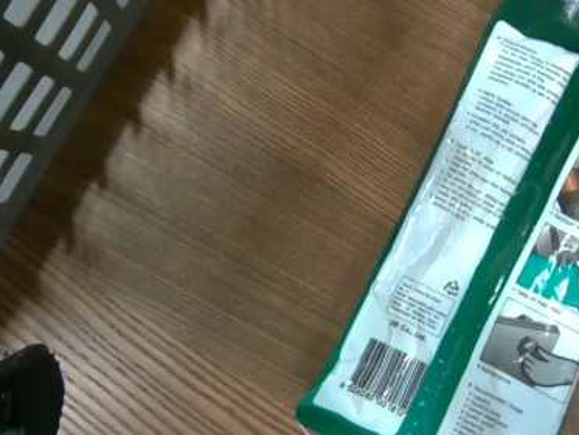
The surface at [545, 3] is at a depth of 28 cm.
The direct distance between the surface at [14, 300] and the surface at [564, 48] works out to 34 cm.
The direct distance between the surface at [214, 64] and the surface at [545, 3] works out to 20 cm.
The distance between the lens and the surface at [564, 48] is 27 cm.
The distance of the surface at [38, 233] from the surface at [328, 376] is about 18 cm.
